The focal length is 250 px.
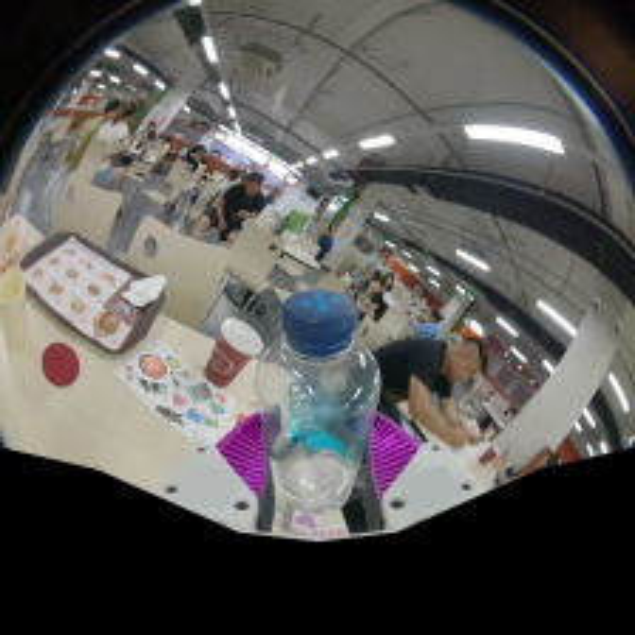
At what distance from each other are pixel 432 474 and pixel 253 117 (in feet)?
28.472

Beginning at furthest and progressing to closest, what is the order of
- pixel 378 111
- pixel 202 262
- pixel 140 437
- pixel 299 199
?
pixel 299 199, pixel 378 111, pixel 202 262, pixel 140 437

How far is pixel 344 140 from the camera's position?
5241 mm

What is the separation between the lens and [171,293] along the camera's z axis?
2.325ft

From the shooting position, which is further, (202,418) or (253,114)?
(253,114)

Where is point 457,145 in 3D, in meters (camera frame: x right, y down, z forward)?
(2.217, -2.719, 2.732)

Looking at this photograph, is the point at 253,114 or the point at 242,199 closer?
the point at 242,199

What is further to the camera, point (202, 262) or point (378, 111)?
point (378, 111)

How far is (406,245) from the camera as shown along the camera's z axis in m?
8.509

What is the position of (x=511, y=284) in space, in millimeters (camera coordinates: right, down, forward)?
(5413, -879, 5322)

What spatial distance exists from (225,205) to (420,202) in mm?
5358

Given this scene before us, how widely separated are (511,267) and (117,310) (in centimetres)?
683.5

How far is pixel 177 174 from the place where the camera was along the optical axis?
8.268ft

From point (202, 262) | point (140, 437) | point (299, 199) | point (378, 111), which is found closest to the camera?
point (140, 437)

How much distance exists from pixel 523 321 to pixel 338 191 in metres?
7.320

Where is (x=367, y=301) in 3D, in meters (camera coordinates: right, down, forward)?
(0.959, -0.286, 4.887)

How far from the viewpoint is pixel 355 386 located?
0.087m

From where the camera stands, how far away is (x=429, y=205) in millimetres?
5543

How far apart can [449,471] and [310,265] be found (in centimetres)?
226.2

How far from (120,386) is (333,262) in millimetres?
7202

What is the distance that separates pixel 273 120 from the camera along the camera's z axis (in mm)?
5621

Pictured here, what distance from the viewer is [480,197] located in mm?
2703

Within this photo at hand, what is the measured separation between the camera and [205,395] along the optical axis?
0.428m
